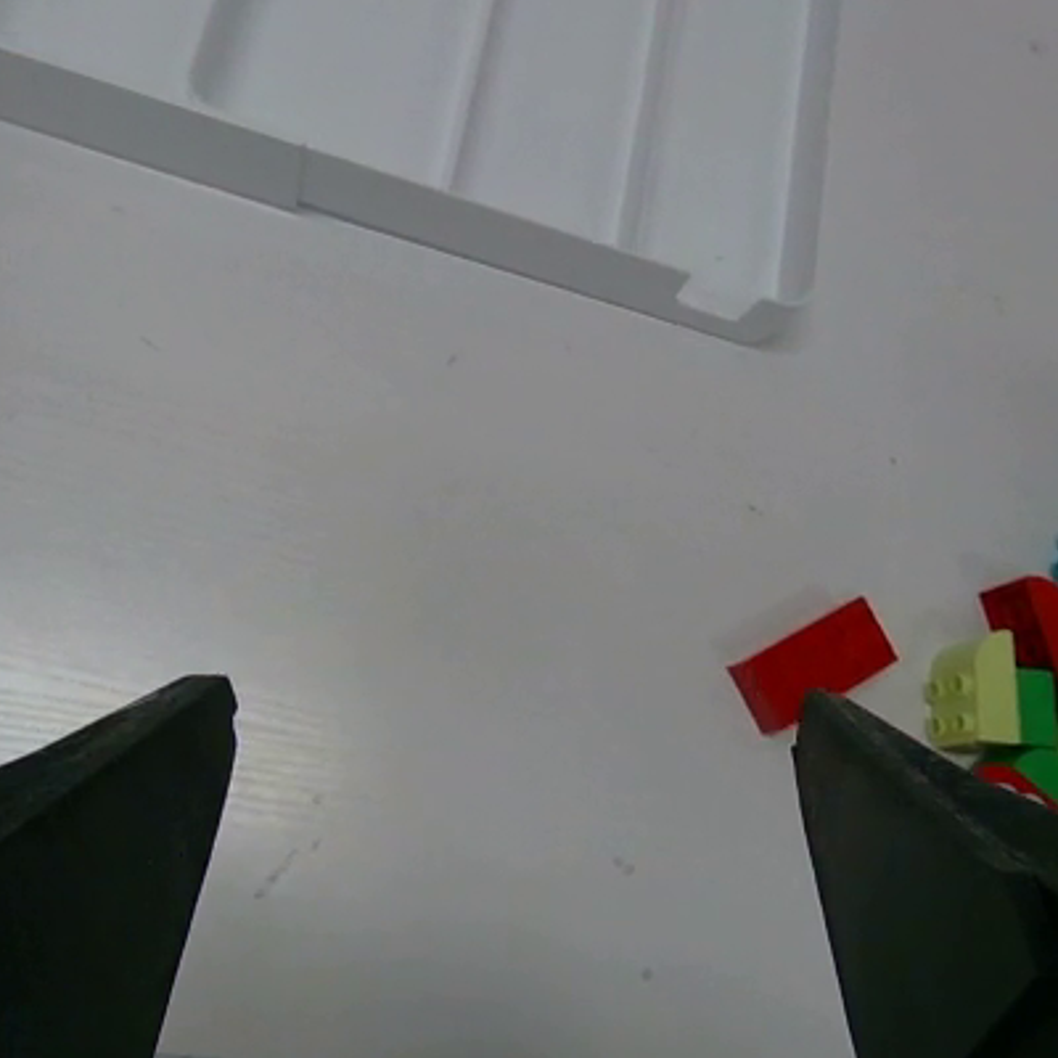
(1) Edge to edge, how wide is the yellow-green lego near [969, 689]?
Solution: Probably around 37 millimetres.
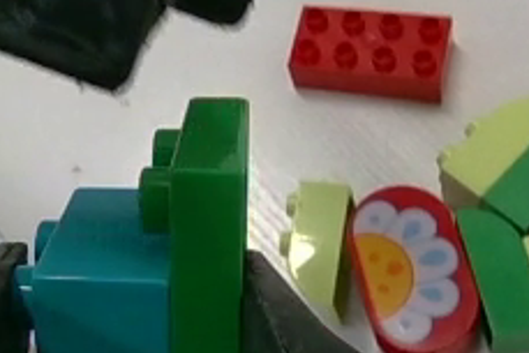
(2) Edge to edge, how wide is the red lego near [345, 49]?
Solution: Probably around 34 millimetres.
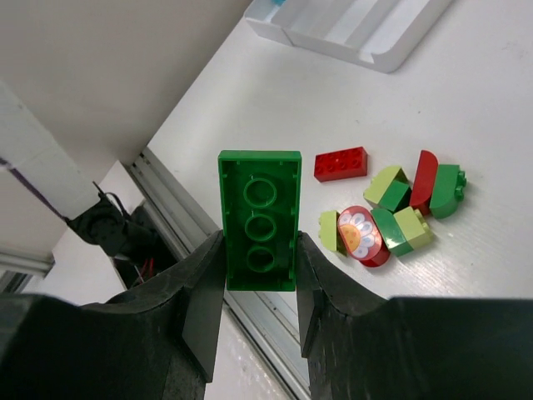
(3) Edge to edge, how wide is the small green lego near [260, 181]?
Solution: Probably around 31 millimetres.
